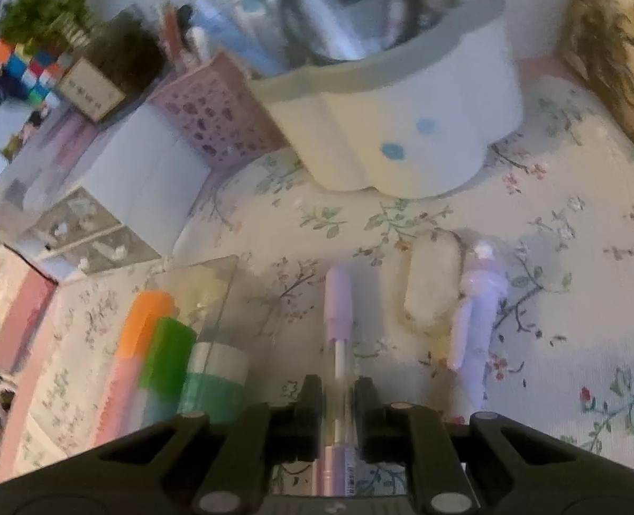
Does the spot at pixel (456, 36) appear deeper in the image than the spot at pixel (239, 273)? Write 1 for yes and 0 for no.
0
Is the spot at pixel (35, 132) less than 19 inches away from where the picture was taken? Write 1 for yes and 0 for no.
1
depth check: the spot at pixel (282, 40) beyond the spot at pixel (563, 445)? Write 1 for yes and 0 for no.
1
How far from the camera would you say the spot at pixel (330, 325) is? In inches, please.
6.6 inches
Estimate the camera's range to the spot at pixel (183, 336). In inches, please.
7.3 inches
